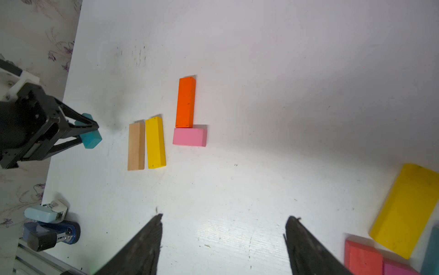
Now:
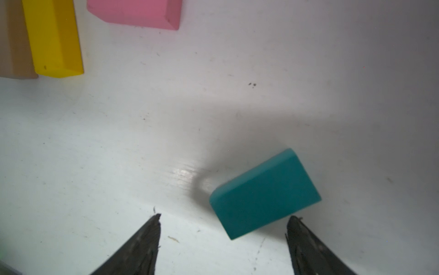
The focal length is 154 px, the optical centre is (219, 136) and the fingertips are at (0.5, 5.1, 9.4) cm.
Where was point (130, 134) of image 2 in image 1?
[185, 191]
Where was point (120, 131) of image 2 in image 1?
[181, 190]
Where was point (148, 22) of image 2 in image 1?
[194, 145]
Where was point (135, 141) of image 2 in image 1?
[188, 194]
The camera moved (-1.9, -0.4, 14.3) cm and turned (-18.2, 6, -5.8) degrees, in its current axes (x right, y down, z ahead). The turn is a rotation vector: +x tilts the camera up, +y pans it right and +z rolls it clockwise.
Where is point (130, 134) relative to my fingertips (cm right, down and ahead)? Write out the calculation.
In image 1: (185, 191)
Lens distortion: small
Corrected for the turn = (185, 191) rotated by (18.2, -6, 5.8) degrees = (167, 136)
Shift in x = 167 - 130 = 37 px
Pixels from centre = 167 - 219 = -52 px
Depth = (focal length * move right - pixels from centre * move ahead) / shift = (154 * (-1.9) - (-52) * 14.3) / 37 = (-292.6 - (-743.6)) / 37 = 451 / 37 = 12.2 cm
Right of the camera = (x - centre x) * depth / focal length = (130 - 219) * 12.2 / 154 = -7.1 cm
Down from the camera = (y - centre y) * depth / focal length = (134 - 136) * 12.2 / 154 = -0.2 cm
From the fingertips = (right, down, depth) - fingertips = (-7.1, -0.2, 12.2) - (0.5, 5.1, 9.4) = (-7.6, -5.3, 2.8) cm
Between the fingers? no
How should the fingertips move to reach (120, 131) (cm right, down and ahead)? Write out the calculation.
In image 1: (181, 190)
Lens distortion: small
Corrected for the turn = (181, 190) rotated by (18.2, -6, 5.8) degrees = (163, 135)
Shift in x = 163 - 120 = 43 px
Pixels from centre = 163 - 219 = -56 px
Depth = (focal length * move right - pixels from centre * move ahead) / shift = (154 * (-1.9) - (-56) * 14.3) / 43 = (-292.6 - (-800.8)) / 43 = 508.2 / 43 = 11.8 cm
Right of the camera = (x - centre x) * depth / focal length = (120 - 219) * 11.8 / 154 = -7.6 cm
Down from the camera = (y - centre y) * depth / focal length = (131 - 136) * 11.8 / 154 = -0.4 cm
From the fingertips = (right, down, depth) - fingertips = (-7.6, -0.4, 11.8) - (0.5, 5.1, 9.4) = (-8.1, -5.5, 2.4) cm
Between the fingers? no
